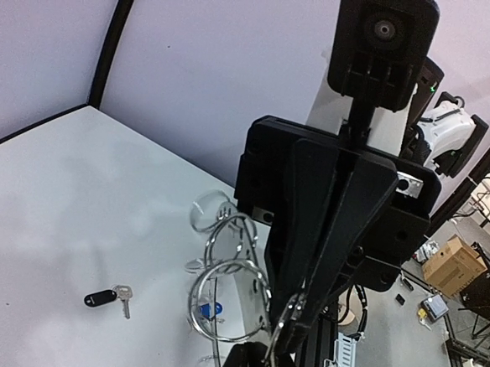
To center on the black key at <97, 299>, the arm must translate left.
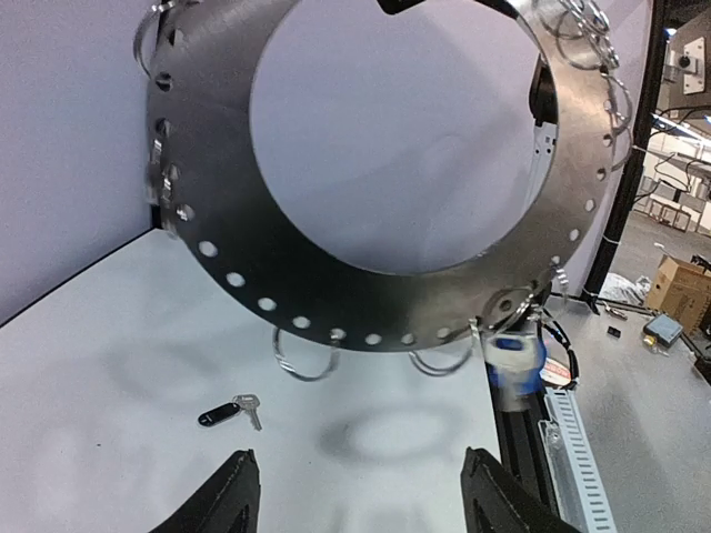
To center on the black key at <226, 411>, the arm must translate left.
